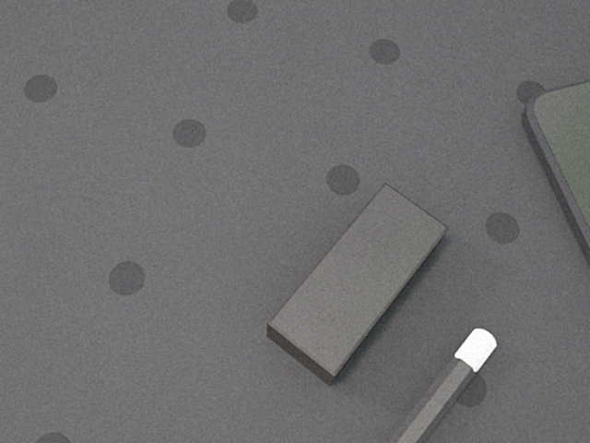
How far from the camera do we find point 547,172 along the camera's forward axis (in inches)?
9.70

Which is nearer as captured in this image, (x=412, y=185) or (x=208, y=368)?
(x=208, y=368)

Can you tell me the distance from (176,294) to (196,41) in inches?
3.76

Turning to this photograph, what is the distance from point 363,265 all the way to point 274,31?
3.98 inches

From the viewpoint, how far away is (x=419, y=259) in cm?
21.7

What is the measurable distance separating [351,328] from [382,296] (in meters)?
0.01

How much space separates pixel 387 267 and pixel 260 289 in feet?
0.14

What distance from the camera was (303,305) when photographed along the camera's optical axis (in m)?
0.21

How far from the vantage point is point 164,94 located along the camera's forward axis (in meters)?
0.26

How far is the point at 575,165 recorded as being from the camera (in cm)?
24.2

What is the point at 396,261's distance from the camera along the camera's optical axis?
21.7 cm

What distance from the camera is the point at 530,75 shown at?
0.870 feet

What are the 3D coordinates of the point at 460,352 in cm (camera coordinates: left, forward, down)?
(-4.9, 21.8, 3.9)

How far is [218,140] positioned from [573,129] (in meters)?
0.12

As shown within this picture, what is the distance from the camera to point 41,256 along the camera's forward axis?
23.0 cm

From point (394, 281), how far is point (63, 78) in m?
0.14

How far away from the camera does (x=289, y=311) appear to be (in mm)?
209

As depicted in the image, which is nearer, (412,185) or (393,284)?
(393,284)

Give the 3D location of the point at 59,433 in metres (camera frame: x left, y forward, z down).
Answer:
(0.067, 0.209, 0.060)

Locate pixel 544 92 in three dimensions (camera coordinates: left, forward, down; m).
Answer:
(-0.086, 0.253, -0.044)
